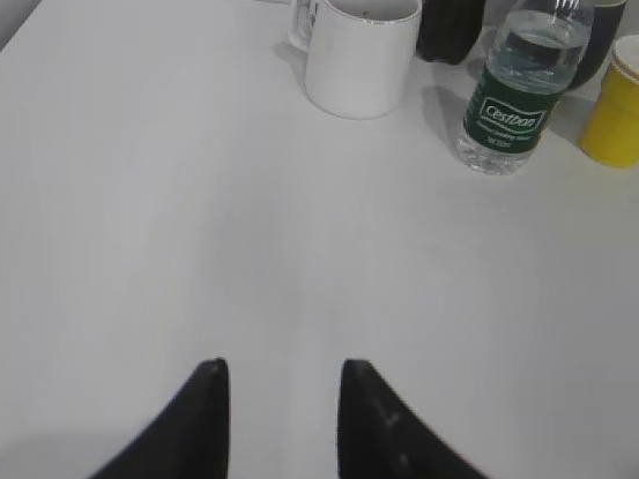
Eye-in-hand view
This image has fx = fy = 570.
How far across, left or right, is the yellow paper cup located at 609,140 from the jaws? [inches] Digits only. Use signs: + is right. +10.4
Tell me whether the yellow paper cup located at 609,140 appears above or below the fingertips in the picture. above
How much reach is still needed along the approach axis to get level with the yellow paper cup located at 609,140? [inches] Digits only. 14.0
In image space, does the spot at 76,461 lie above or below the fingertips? below
